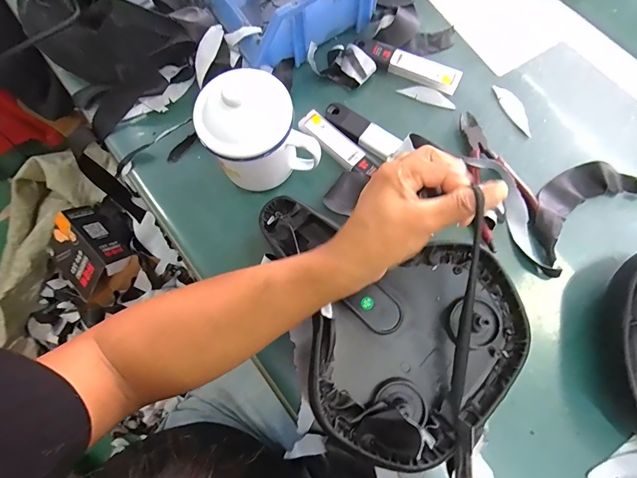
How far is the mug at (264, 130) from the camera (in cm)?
32.7
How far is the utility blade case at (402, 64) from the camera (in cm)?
40.3
